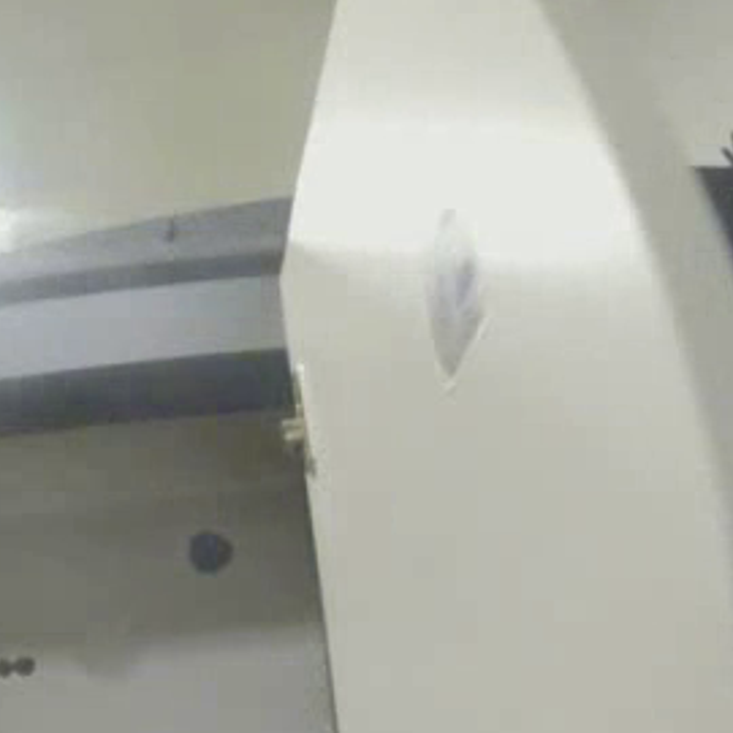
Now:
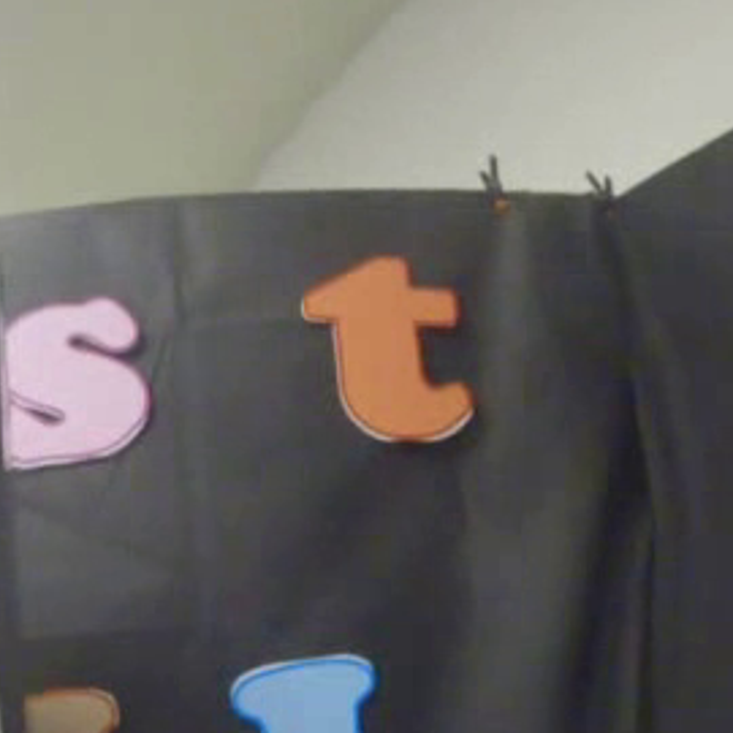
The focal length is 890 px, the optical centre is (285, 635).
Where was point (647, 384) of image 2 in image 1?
out of view
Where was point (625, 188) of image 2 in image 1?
out of view
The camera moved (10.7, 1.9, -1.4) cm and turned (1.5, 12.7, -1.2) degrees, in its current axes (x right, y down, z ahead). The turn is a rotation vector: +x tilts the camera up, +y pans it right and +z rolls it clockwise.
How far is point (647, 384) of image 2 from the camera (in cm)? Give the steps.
Match in image 1: out of view, so can't triangulate
Depth by eye ≈ 94.5 cm
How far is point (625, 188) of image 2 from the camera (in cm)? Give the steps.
Match in image 1: out of view, so can't triangulate
Depth by eye ≈ 97.4 cm
